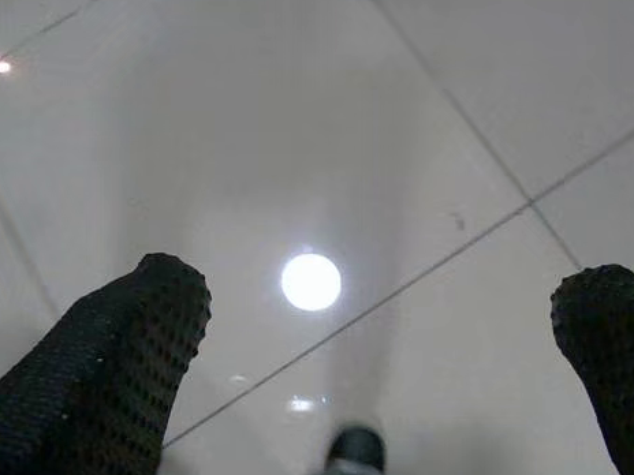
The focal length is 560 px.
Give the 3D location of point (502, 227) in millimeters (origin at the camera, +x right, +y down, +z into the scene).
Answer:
(212, -12, 616)

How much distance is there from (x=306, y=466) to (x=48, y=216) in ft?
1.370

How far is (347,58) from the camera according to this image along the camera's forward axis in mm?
660

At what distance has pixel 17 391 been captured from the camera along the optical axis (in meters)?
0.063

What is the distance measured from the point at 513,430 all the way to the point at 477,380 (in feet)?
0.204

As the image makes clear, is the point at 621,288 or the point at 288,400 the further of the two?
the point at 288,400

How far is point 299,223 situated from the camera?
0.633 m

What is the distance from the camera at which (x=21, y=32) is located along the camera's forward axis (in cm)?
71.2

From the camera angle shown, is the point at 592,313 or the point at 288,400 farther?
the point at 288,400

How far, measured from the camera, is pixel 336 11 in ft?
2.201

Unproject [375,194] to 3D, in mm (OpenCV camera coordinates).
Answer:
(67, -49, 629)

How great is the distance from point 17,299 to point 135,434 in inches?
26.07

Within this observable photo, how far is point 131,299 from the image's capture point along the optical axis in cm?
7.8

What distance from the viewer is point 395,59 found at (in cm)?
65.5

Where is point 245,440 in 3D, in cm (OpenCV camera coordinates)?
(-7.7, 22.0, 59.9)

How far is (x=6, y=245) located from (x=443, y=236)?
0.514 m

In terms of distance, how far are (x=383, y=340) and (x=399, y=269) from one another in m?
0.081

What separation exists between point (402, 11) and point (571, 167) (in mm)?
277

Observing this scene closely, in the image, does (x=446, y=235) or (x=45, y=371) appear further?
(x=446, y=235)

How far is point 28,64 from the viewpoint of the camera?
0.703 meters

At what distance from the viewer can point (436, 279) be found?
0.612 m
